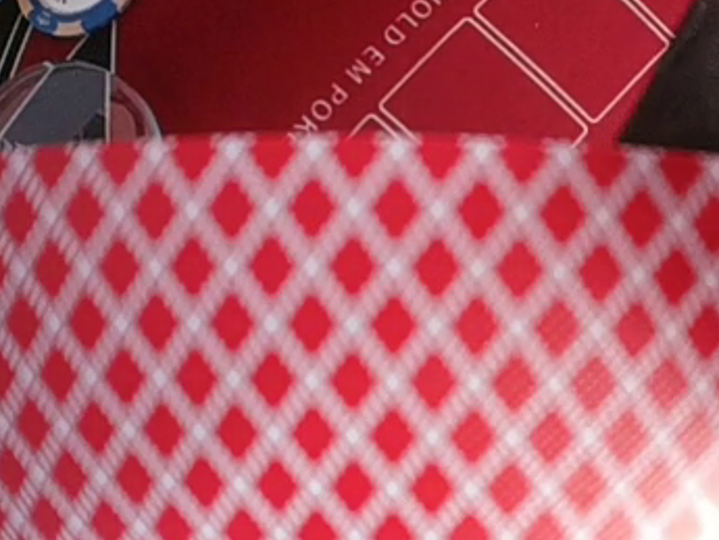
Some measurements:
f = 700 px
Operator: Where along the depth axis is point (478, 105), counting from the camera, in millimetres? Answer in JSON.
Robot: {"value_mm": 183}
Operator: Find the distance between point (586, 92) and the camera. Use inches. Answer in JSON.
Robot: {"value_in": 7.2}
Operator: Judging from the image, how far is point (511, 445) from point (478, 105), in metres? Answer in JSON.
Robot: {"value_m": 0.161}
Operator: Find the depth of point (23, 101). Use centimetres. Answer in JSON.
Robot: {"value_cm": 18.0}
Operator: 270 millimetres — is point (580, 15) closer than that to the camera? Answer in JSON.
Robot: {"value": true}
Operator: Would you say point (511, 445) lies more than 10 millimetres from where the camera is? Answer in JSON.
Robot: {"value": true}
